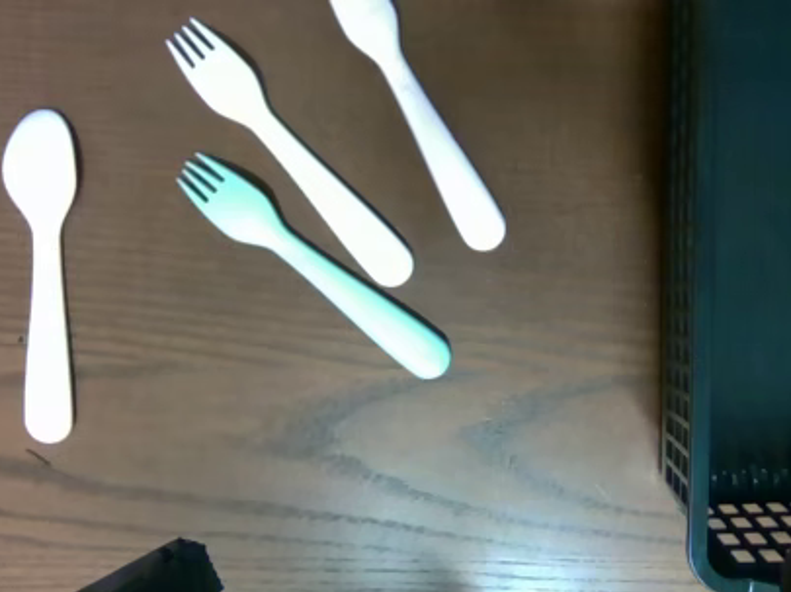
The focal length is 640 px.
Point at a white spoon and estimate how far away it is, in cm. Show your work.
Location: (41, 172)
Edges: (39, 110), (39, 440)
Size in the image = 440 - 110 = 330 px
Physical size: about 16.0 cm
Distance from the camera = focal length * physical size / size in the image = 640 * 16.0 / 330 = 31.0 cm
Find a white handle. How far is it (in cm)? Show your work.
Location: (372, 241)
Edges: (254, 125), (407, 278)
Size in the image = sqrt((407 - 254)^2 + (278 - 125)^2) = 216 px
Physical size: about 10.4 cm
Distance from the camera = focal length * physical size / size in the image = 640 * 10.4 / 216 = 30.8 cm
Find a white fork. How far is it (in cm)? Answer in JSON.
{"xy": [219, 75], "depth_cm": 29.8}
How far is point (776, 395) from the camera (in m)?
0.32
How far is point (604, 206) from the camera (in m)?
0.31
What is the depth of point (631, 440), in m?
0.33
